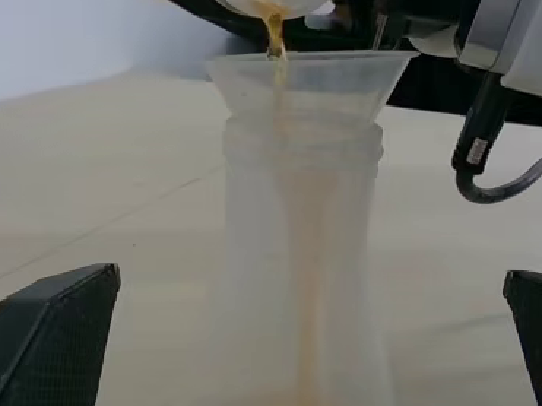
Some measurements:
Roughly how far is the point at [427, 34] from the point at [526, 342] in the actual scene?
It comes to 11.4 cm.

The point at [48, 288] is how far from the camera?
It's about 7.9 cm away.

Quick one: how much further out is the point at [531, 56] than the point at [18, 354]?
Depth difference is 10.0 cm.

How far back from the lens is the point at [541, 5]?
15.8 cm from the camera.

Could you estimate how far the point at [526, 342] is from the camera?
9.4 cm or so.

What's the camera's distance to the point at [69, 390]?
I'd estimate 7.5 cm.

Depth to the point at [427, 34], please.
Roughly 18.0 cm.

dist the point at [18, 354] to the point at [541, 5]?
I'd say 15.5 cm.

